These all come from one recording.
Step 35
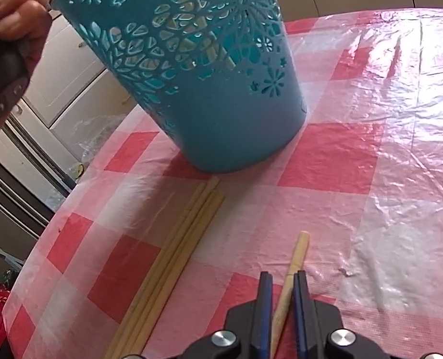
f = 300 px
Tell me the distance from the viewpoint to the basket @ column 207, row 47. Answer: 138 mm
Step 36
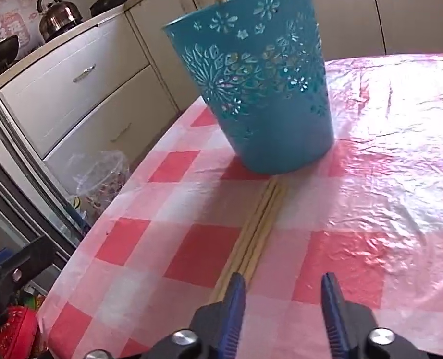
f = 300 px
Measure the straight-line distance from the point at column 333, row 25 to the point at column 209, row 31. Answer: 1056 mm
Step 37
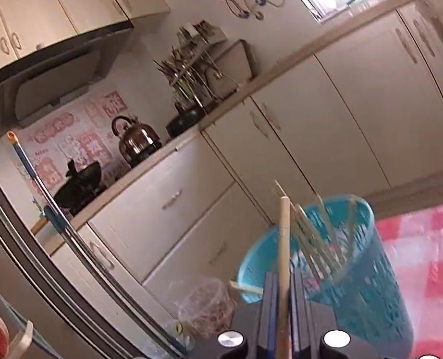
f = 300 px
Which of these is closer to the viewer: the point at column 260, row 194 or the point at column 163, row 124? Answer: The point at column 260, row 194
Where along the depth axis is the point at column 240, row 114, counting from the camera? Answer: 1404 mm
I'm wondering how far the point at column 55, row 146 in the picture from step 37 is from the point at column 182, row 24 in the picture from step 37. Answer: 1165 mm
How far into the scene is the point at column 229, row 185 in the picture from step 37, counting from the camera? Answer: 1607 mm
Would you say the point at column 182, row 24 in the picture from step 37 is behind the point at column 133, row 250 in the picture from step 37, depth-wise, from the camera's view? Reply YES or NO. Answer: YES
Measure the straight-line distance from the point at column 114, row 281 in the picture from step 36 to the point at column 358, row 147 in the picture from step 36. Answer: 256 mm
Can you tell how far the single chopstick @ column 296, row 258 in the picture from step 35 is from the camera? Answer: 132 mm
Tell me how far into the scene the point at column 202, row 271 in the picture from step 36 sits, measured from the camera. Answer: 216 mm
